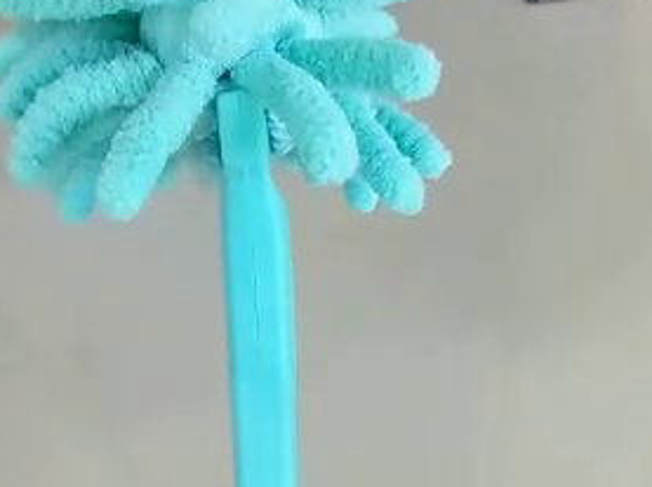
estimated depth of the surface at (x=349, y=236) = 420 mm
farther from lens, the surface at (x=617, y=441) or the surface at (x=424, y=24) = The surface at (x=617, y=441)
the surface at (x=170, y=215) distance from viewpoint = 362 mm
